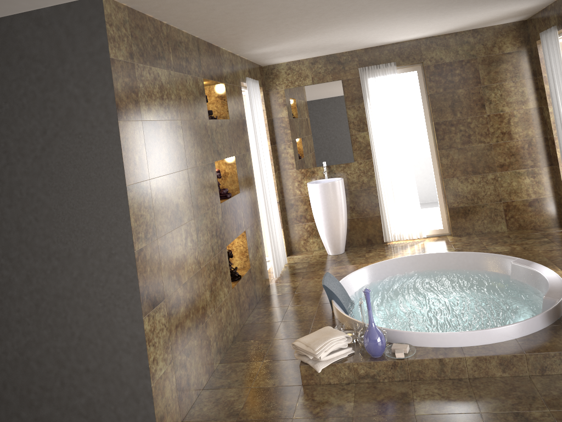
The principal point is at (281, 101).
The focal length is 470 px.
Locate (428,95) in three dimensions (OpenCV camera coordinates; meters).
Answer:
(1.87, -0.07, 5.99)

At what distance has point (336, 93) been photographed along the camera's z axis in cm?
619

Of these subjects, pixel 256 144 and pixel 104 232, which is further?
pixel 256 144

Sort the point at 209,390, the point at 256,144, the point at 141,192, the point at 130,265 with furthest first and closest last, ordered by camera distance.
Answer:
1. the point at 256,144
2. the point at 209,390
3. the point at 141,192
4. the point at 130,265

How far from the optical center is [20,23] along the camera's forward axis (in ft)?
9.05

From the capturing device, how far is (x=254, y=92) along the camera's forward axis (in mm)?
5564

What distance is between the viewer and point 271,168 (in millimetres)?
6129

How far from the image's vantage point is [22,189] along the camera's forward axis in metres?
2.72

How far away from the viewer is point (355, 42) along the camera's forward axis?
18.3 feet

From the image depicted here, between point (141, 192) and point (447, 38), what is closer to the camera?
point (141, 192)

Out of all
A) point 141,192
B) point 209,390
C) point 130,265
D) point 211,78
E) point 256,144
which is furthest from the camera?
point 256,144

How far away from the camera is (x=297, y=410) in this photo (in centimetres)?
273

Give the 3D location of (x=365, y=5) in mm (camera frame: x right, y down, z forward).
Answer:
(678, -776, 3818)

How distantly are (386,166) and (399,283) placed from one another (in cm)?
192

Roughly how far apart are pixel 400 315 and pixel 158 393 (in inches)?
74.1

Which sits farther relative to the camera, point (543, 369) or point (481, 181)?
point (481, 181)

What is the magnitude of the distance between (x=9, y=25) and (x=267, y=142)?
3.45 meters

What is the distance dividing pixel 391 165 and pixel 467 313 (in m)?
2.63

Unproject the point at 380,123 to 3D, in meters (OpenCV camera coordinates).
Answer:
(1.27, 0.28, 6.06)

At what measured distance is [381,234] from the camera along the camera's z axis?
237 inches

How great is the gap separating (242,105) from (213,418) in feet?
9.75

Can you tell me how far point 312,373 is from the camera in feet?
9.76

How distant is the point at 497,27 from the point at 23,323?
221 inches
